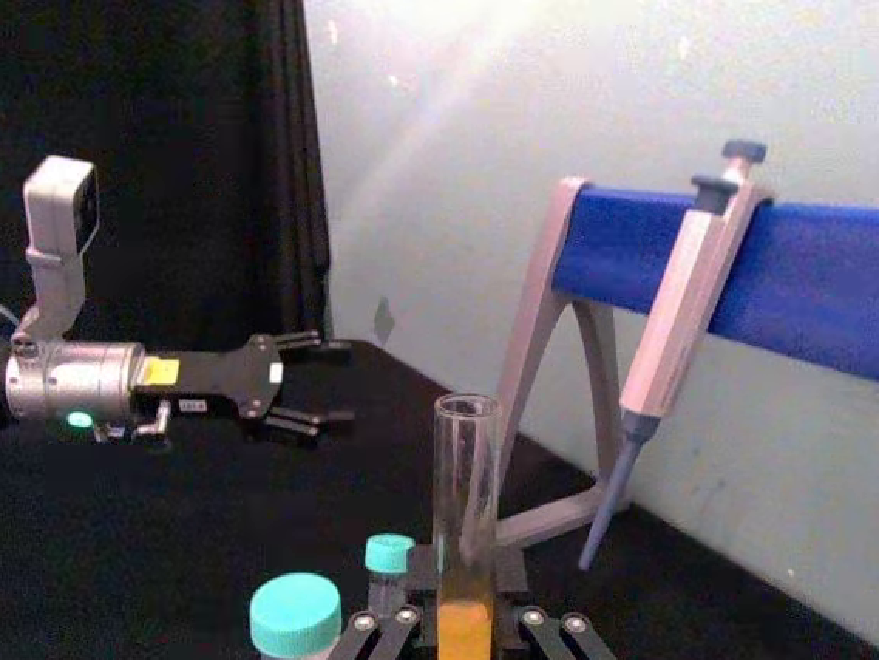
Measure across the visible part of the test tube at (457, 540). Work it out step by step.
Real size ≈ 1.5 cm
Edges: (433, 540), (495, 541)
Size in the image = √((495 - 433)² + (541 - 540)²) = 62 px
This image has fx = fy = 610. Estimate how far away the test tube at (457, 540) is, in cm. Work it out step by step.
Depth = focal length · real size / size in the image = 610 · 1.5 / 62 = 14.8 cm
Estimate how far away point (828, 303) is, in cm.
26.0
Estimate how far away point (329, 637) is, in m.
0.226
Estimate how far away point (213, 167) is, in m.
0.970
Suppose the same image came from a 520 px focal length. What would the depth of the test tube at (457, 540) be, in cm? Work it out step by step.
Depth = focal length · real size / size in the image = 520 · 1.5 / 62 = 12.6 cm
